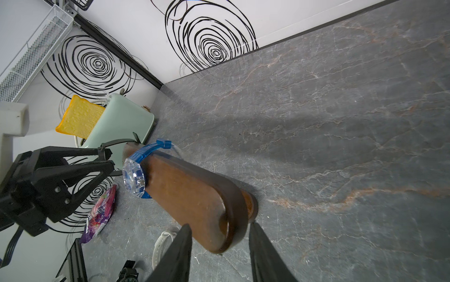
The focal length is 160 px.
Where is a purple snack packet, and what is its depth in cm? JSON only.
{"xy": [99, 215], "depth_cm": 52.7}
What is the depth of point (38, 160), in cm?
20.7
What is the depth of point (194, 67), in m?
0.626
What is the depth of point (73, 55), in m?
0.608
